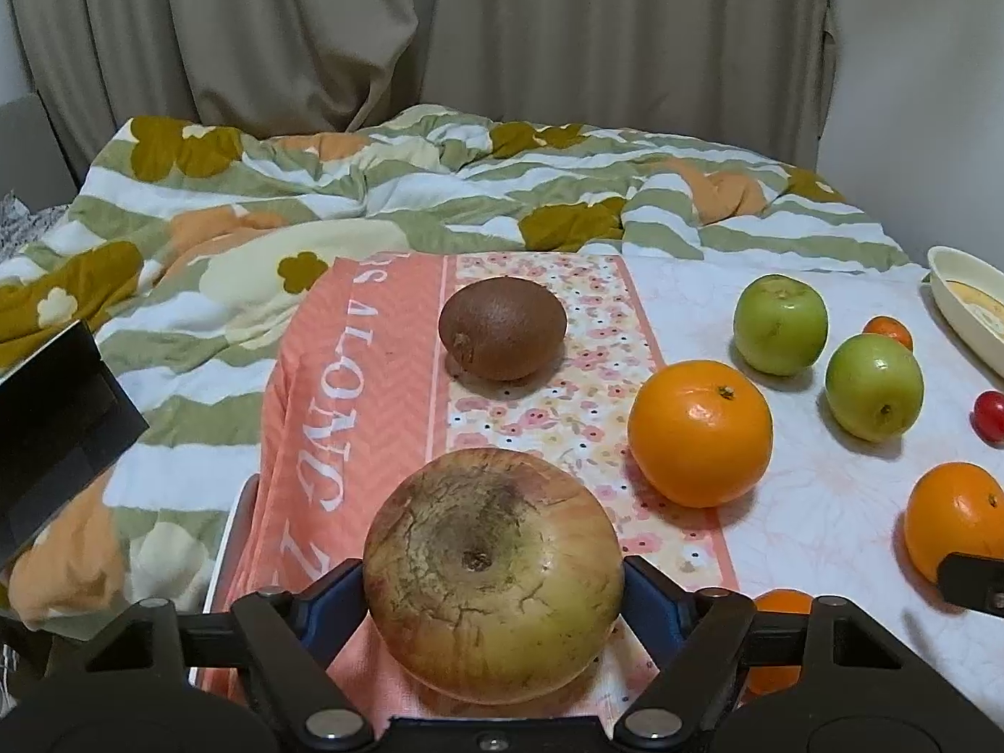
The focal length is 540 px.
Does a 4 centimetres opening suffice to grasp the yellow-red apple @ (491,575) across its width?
No.
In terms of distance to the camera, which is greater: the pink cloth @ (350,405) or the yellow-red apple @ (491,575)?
pink cloth
